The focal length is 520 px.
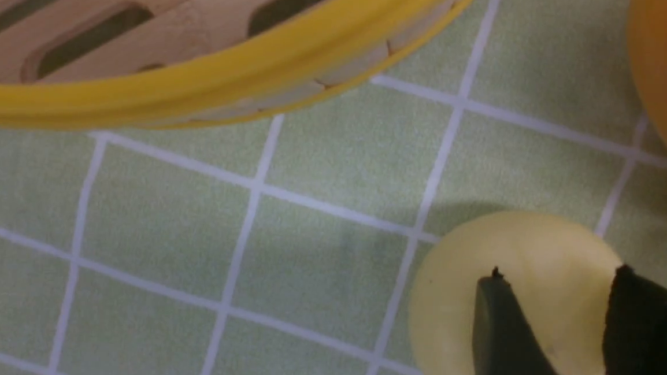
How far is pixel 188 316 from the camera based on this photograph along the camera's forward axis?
16.5 centimetres

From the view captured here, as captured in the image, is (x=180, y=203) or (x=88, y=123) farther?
(x=180, y=203)

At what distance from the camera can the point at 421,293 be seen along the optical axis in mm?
134

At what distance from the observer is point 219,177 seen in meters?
0.159

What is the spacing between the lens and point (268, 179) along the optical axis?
15.7 cm

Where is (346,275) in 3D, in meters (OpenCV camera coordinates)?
(0.004, 0.026, 0.157)

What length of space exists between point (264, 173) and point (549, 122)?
8.3cm

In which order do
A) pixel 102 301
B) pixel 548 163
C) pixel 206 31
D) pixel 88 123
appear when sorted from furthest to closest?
pixel 102 301
pixel 548 163
pixel 206 31
pixel 88 123

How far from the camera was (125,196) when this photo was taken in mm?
163

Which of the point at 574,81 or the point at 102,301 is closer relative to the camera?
the point at 574,81

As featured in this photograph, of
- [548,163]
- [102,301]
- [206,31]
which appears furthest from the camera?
[102,301]

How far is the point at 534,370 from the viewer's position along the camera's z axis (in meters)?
0.075

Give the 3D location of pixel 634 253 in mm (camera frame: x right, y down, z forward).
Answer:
(84, 19, 145)

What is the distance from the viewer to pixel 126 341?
16.9 cm

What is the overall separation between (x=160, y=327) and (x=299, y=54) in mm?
112

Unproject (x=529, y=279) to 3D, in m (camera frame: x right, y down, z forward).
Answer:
(0.045, 0.021, 0.121)

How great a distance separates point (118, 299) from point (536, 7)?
0.494 ft

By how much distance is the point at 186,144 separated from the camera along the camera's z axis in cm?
15.9

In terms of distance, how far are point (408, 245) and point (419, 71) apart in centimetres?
5.0

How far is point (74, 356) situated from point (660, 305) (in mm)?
166

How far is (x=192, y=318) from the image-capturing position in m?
0.165

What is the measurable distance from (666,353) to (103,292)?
15.2 cm
